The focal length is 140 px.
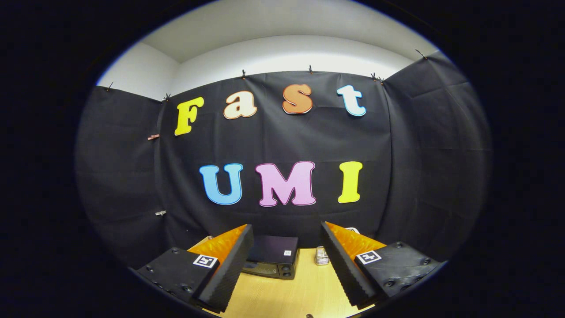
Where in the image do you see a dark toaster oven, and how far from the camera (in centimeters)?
(272, 261), 45.6 centimeters

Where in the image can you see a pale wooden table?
(282, 291)

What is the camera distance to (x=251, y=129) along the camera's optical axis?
950 mm

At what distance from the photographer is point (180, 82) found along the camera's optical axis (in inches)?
41.16

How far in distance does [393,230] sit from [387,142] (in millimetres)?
821

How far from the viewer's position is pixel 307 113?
3.176ft

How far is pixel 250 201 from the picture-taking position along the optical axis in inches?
36.23

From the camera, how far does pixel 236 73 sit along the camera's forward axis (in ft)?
3.425

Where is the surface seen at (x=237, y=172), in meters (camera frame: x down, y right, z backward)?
(0.059, -0.333, -0.933)

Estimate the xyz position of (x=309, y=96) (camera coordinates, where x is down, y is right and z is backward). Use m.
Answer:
(-0.598, 0.171, -0.984)

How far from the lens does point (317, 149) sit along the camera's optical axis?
3.048 ft

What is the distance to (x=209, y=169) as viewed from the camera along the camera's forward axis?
93.9 centimetres

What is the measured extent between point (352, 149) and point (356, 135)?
136 millimetres

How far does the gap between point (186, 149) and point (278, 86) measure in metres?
0.917

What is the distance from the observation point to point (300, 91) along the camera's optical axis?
3.254 ft

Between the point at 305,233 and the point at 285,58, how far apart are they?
177.6cm
